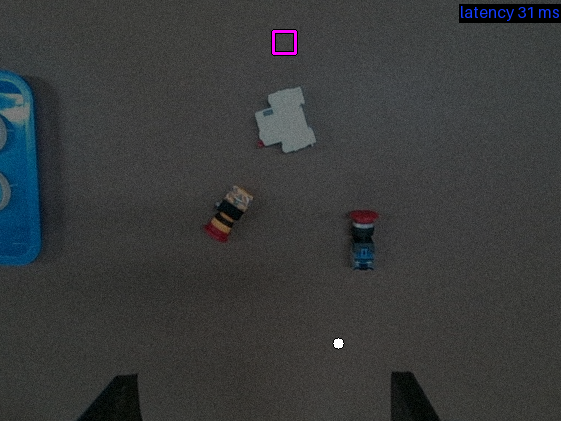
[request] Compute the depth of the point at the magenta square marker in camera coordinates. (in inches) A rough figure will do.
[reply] 23 inches
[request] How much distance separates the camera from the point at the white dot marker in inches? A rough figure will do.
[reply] 25 inches
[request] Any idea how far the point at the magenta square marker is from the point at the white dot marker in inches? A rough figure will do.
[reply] 17 inches
